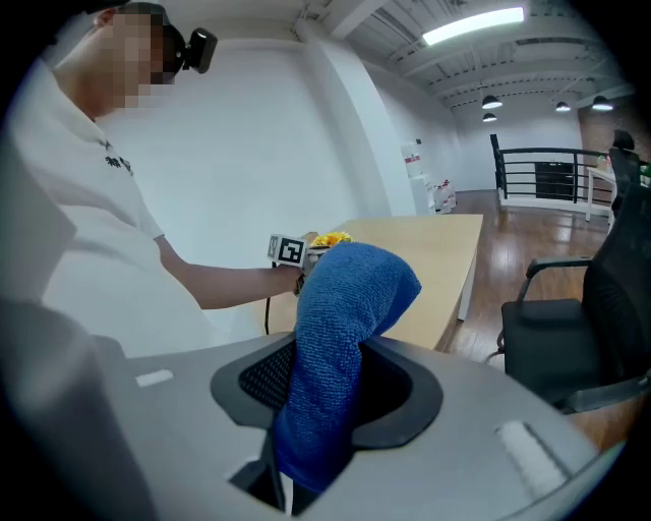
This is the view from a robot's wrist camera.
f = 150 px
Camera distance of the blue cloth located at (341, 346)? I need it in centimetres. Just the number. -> 7.9
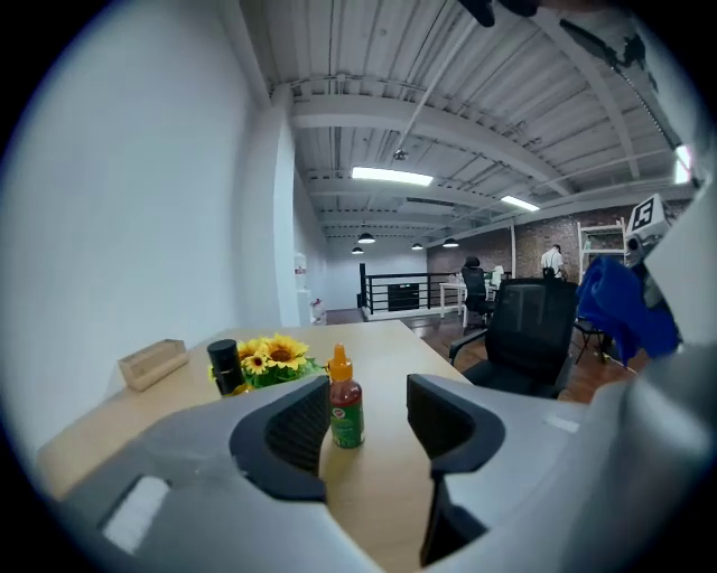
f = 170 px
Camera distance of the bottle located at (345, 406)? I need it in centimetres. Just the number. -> 19.9
